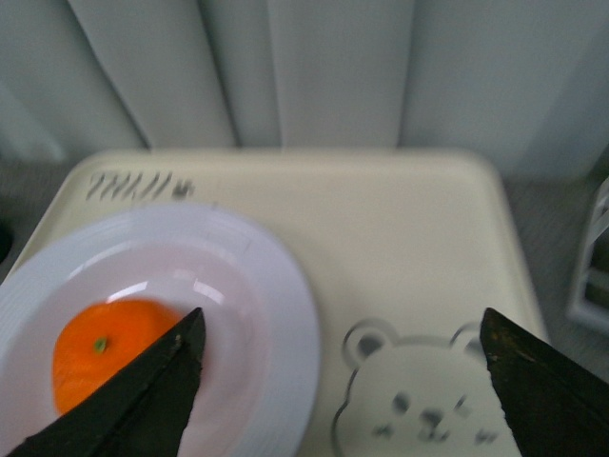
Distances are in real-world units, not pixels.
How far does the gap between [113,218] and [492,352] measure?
0.880 ft

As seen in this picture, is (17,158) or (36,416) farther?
(17,158)

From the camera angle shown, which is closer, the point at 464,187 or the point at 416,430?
the point at 416,430

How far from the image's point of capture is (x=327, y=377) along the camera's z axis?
0.23 m

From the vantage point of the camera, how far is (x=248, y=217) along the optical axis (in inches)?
12.23

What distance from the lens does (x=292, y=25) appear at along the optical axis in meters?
0.23

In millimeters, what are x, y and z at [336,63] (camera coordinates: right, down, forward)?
(21, -116, 257)

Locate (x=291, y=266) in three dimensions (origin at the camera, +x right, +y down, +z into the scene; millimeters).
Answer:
(-9, 22, 257)

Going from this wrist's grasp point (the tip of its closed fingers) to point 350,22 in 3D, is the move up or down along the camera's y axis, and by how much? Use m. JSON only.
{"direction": "up", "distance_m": 0.152}

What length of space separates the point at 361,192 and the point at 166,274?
0.17 meters

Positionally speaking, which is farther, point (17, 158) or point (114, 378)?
point (17, 158)

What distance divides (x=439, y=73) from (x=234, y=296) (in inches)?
8.68

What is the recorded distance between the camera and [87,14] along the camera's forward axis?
0.758 ft

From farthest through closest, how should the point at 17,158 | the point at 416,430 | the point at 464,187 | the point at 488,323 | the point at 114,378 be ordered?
the point at 17,158, the point at 464,187, the point at 416,430, the point at 488,323, the point at 114,378

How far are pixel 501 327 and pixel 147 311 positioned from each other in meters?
0.18

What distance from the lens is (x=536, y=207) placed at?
296 millimetres

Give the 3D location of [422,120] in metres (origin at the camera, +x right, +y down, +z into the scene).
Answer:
(0.099, -0.095, 0.318)

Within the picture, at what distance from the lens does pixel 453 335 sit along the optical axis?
9.47 inches

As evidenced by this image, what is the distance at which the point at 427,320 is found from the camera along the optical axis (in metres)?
0.25

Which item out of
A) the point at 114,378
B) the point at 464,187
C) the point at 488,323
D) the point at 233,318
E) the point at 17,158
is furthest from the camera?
the point at 17,158

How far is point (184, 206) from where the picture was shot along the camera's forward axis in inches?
11.08

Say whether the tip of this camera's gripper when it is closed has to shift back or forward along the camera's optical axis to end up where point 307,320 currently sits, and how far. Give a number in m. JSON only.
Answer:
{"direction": "forward", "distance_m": 0.133}

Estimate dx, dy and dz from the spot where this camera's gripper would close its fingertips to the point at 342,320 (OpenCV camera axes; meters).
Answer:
(0.017, 0.036, 0.152)

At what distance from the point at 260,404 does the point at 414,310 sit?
11.6 centimetres

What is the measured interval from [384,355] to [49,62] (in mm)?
314

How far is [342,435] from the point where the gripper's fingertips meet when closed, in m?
0.15

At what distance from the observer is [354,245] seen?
28.8 cm
